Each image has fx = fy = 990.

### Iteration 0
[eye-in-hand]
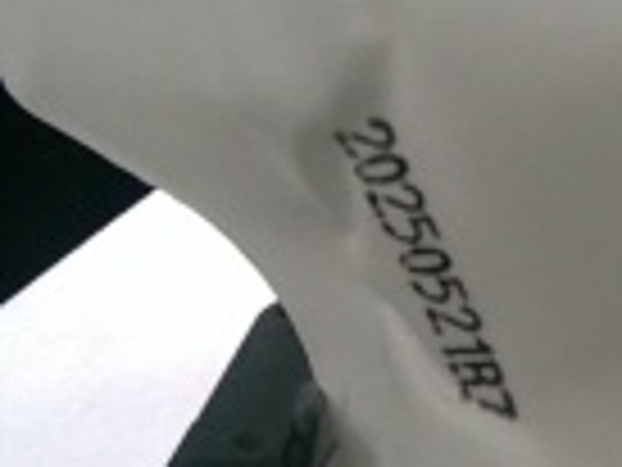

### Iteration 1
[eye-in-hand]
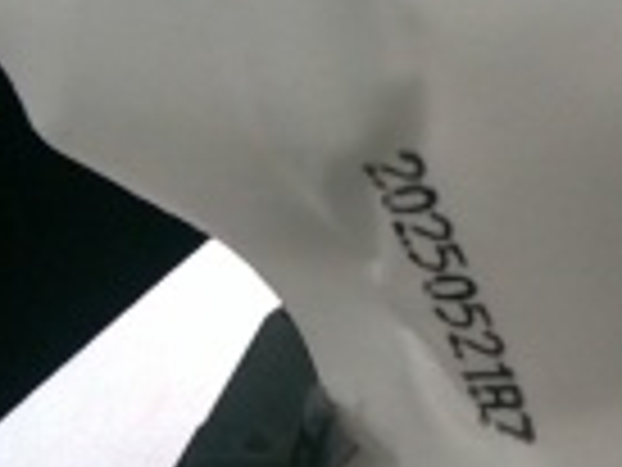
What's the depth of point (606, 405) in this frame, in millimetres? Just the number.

65

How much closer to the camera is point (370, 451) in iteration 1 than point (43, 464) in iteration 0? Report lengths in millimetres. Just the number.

246

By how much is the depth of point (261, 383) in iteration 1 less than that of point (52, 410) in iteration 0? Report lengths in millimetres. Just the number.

270

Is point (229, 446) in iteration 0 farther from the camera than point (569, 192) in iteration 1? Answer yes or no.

yes

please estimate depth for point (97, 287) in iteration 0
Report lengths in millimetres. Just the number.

440

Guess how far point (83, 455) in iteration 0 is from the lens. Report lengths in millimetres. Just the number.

325

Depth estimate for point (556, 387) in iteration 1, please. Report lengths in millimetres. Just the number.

67

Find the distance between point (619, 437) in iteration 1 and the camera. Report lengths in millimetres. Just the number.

66

